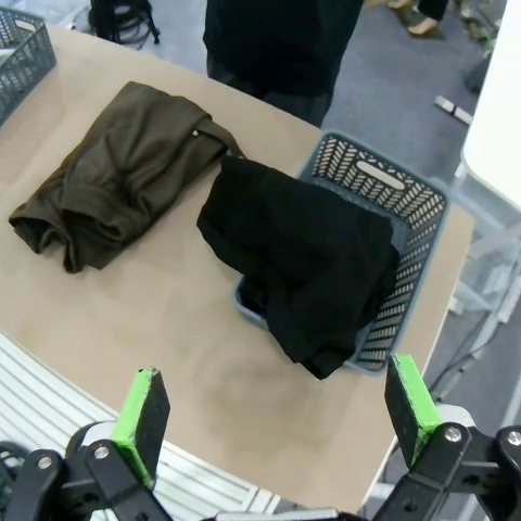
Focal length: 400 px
If the black garment at (300, 262) were picked up and set down at the drawstring at (219, 137), it would have traveled across the image to the left.
Vertical direction in the photo, the black garment at (300, 262) to the drawstring at (219, 137): up.
